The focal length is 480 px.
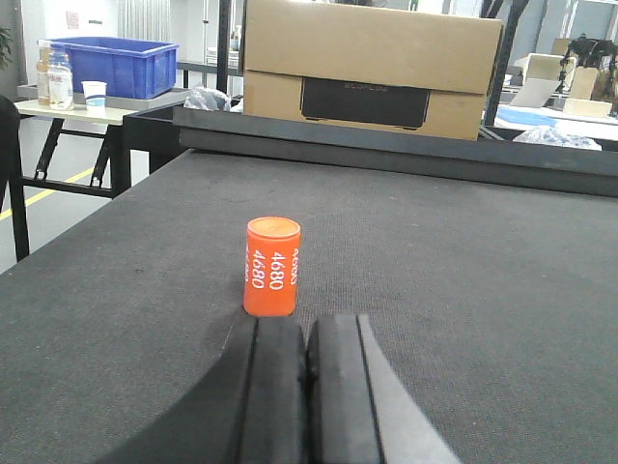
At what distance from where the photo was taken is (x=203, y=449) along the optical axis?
67mm

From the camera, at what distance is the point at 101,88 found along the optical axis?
54.00 inches

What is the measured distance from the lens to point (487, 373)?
0.367 m

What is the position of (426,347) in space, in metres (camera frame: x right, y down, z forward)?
(0.103, 0.110, 0.391)

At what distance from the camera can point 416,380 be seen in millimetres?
351

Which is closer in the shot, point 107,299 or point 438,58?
point 107,299

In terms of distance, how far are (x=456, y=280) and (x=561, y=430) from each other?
205 millimetres

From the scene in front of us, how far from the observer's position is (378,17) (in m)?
0.837

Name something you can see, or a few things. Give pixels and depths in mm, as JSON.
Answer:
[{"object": "blue crate", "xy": [111, 67], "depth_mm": 1423}, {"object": "orange cylinder", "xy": [270, 266], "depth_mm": 385}, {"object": "side table", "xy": [69, 115], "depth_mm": 1325}, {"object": "cardboard box", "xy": [372, 67], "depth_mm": 867}]

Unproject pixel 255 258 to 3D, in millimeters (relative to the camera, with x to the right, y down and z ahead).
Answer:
(-35, 38, 386)

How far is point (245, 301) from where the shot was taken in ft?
1.337

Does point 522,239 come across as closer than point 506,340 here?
No

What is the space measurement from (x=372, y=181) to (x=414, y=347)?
1.564 feet

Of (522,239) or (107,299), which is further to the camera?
(522,239)

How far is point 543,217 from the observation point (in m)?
0.746

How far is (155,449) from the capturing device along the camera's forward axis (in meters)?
0.067

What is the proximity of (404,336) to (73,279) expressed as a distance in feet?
0.989

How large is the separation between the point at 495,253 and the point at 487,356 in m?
0.232
